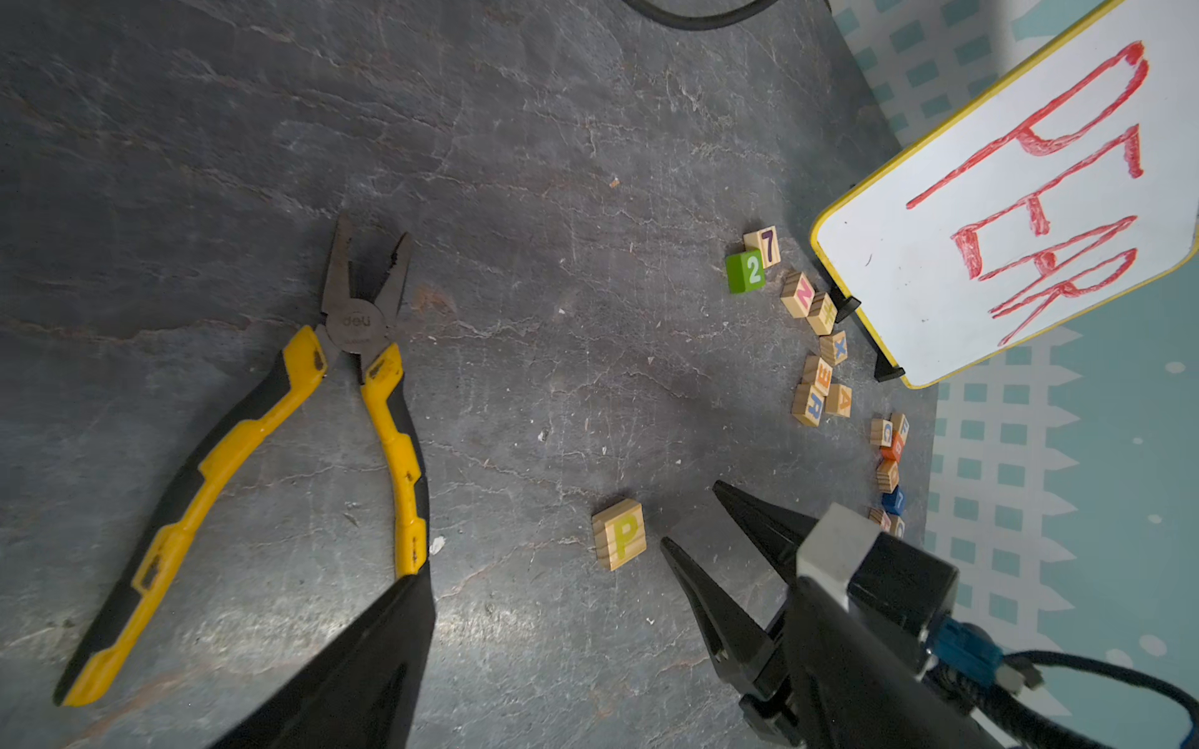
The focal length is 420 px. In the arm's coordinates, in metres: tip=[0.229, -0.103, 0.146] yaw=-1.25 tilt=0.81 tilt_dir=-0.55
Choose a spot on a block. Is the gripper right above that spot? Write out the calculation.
Block: at (840, 400)
Going straight down, the gripper lands at: (427, 482)
Error right in the image ≈ 0.414 m
Error up in the image ≈ 0.019 m
Image right, in the arm's axes = (cos(yaw), sin(yaw)) = (cos(-1.25), sin(-1.25)) = (0.315, -0.949)
Image up, in the arm's axes = (-sin(yaw), cos(yaw)) = (0.949, 0.315)
Move = error right * image right + error up * image up = 0.414 * (0.315, -0.949) + 0.019 * (0.949, 0.315) = (0.148, -0.387) m
Goal = tip + move = (0.229, -0.103) + (0.148, -0.387) = (0.377, -0.490) m
Length of the move = sqrt(0.148^2 + (-0.387)^2) = 0.414 m
Lined up (within 0.02 m)? 0.414 >= 0.02, so no
